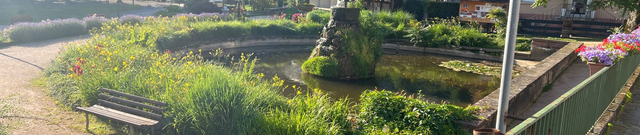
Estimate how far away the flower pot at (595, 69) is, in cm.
750.4
